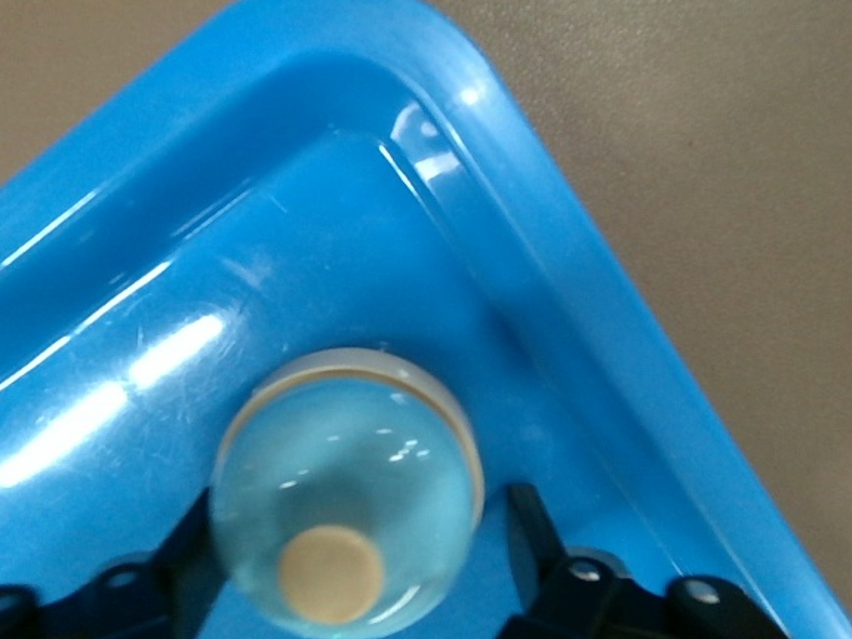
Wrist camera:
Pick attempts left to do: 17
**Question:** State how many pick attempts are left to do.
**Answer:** There are 17 pick attempts left to do.

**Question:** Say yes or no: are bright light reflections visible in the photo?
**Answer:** yes, they are

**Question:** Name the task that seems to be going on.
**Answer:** grasping or placing a round object in a tray

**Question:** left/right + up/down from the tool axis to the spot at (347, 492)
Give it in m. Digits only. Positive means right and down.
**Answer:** (-0.001, -0.027)

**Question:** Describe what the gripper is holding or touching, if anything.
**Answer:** The gripper's jaws are on either side of a round, see-through, light blue-looking object with a pale rim, and it may be touching it.

